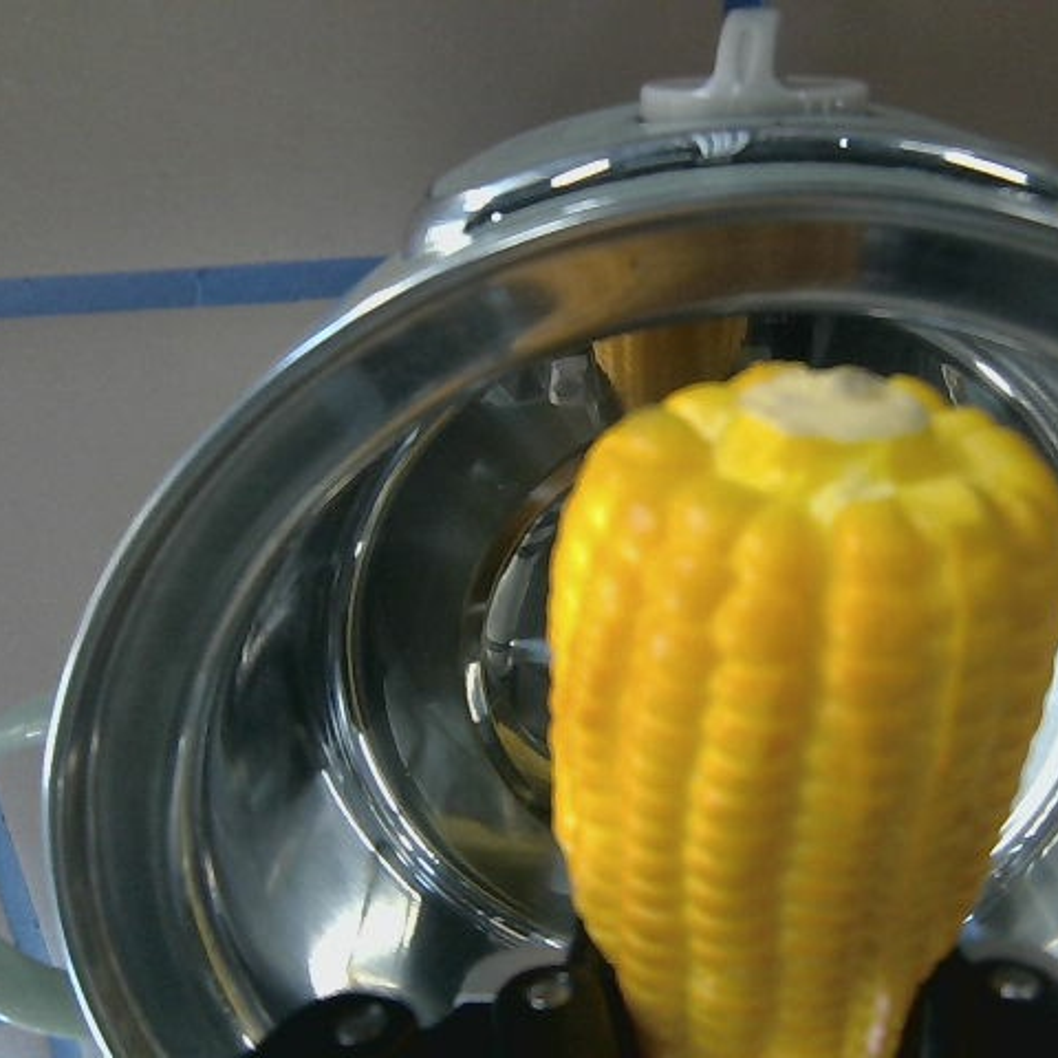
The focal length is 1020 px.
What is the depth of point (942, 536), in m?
0.10
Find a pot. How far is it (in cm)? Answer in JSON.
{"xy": [360, 563], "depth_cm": 23.1}
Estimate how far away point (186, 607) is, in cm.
15.5
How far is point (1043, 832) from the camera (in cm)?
26.2
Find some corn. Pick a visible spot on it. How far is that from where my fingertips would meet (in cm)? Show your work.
Where the fingertips would meet: at (741, 898), depth ≈ 16.0 cm
Corn: at (812, 574), depth ≈ 9.6 cm
Ahead = object depth - fingertip depth = 9.6 - 16.0 = -6.4 cm
Right of the fingertips ≈ 0.2 cm
Down from the fingertips ≈ -5.4 cm
Distance = sqrt(ahead^2 + right^2 + down^2) = sqrt((-6.4)^2 + 0.2^2 + (-5.4)^2) = 8.4 cm
